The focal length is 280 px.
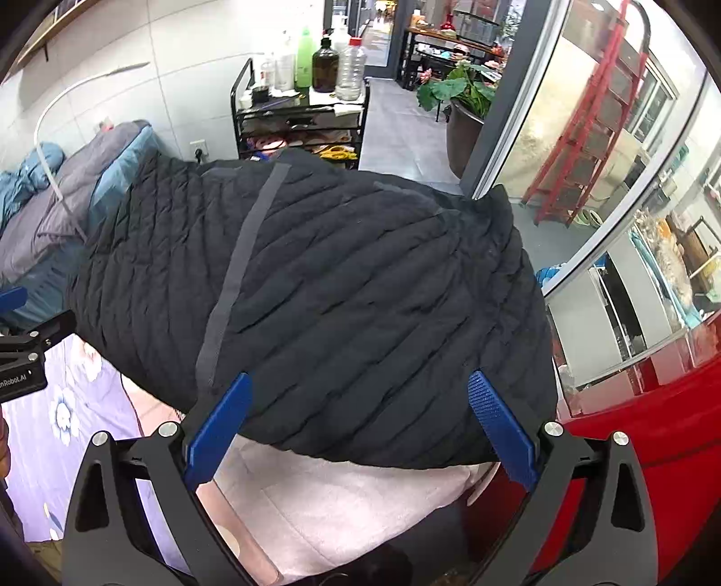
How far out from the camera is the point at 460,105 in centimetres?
173.4

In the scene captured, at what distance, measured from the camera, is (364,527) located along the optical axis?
280 millimetres

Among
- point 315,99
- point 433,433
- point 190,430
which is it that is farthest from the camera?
point 315,99

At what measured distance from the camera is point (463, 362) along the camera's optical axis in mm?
182

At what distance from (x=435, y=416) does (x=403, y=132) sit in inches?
112.82

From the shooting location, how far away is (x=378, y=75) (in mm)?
3458

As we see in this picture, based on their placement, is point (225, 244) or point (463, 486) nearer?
point (225, 244)

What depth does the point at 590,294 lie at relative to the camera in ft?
3.167

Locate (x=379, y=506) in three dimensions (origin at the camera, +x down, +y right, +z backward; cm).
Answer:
(29.0, 2.7, -29.6)

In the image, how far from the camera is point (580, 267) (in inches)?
39.00

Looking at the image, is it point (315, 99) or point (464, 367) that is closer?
point (464, 367)

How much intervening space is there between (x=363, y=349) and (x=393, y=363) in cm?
2.2

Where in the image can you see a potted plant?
(464, 104)

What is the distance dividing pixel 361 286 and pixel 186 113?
53.21 inches

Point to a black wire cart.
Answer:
(302,121)

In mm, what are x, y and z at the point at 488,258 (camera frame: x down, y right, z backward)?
(-32, 117, -235)

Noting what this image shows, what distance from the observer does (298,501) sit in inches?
11.33

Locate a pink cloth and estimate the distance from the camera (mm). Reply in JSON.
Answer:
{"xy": [342, 504], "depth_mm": 291}

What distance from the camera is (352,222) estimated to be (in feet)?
0.742

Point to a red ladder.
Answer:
(586, 135)

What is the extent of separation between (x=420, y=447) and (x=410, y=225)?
180 mm
